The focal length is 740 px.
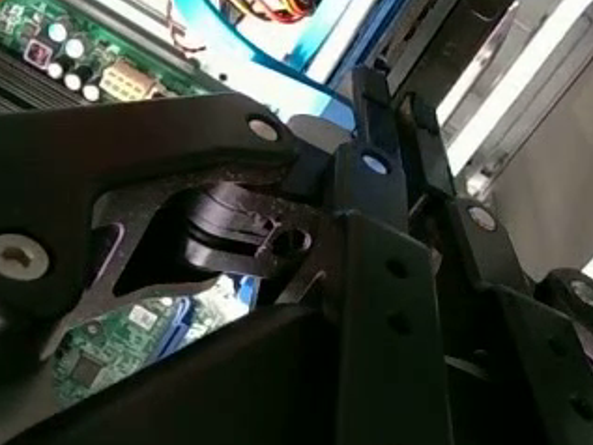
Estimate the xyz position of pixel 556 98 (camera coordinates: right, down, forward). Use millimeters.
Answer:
(114, -54, 316)

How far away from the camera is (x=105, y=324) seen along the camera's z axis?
406 millimetres

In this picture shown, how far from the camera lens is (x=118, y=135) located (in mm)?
95

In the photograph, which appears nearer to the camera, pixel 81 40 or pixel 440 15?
pixel 440 15

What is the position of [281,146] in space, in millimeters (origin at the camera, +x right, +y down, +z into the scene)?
(-2, -11, 110)

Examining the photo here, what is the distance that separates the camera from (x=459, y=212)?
123 millimetres

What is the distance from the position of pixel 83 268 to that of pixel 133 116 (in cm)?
3.0

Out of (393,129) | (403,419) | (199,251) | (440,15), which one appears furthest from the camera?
(440,15)

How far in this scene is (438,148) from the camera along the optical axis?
0.138 meters

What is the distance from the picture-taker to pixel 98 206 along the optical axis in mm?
85

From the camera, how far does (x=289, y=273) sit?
113 mm

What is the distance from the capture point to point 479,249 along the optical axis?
116 millimetres

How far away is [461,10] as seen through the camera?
16.1 centimetres

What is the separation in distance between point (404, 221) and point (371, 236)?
17 millimetres

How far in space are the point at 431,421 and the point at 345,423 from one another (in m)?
0.010

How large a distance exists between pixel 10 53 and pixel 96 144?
268mm

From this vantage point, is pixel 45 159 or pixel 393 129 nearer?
pixel 45 159

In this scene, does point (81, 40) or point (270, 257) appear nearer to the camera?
point (270, 257)

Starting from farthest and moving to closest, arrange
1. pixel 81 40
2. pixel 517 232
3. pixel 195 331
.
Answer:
pixel 195 331, pixel 81 40, pixel 517 232

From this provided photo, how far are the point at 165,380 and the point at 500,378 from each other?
0.139ft

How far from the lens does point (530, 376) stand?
8.6 centimetres

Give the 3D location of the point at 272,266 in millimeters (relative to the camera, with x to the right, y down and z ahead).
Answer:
(-4, 7, 114)

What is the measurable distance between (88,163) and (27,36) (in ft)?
0.885
